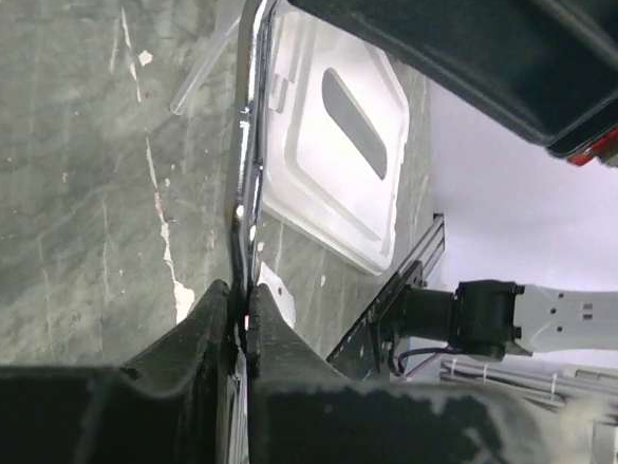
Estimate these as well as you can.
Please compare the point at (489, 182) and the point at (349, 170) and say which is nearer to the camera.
point at (349, 170)
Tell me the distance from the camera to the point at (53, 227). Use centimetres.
17.1
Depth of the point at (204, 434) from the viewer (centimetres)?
6.0
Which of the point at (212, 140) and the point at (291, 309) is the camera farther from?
point at (291, 309)
